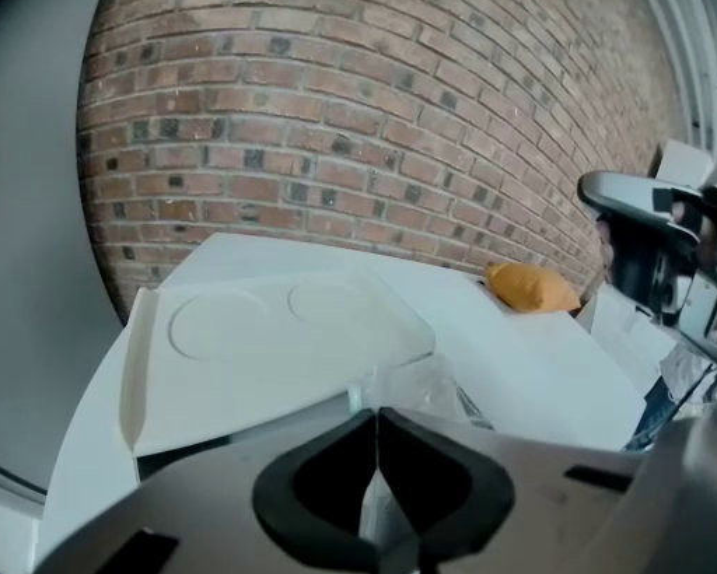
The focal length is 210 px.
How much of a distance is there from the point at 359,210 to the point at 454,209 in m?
0.260

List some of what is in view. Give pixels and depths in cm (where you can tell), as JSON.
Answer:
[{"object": "lid", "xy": [268, 356], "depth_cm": 14.5}, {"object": "package", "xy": [432, 392]}]

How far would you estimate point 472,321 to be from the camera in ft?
1.314

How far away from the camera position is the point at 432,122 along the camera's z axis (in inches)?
15.81

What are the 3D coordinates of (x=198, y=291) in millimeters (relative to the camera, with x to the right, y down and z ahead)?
(-151, 2, 176)

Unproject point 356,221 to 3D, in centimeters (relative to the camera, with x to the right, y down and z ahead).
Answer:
(-0.6, -15.9, 51.1)

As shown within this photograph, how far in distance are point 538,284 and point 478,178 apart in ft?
1.036

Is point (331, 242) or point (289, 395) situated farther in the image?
point (331, 242)

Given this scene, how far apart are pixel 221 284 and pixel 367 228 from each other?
0.396 metres

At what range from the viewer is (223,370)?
12.5 centimetres

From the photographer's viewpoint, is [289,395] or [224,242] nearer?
[289,395]

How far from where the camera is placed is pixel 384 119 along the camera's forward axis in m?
0.390

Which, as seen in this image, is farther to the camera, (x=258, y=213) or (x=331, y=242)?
(x=331, y=242)

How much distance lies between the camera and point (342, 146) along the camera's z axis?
411 millimetres

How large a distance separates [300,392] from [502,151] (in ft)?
2.255

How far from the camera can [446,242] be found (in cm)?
58.6

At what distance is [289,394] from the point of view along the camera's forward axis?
4.92 inches

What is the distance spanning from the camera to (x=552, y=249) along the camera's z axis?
2.241ft
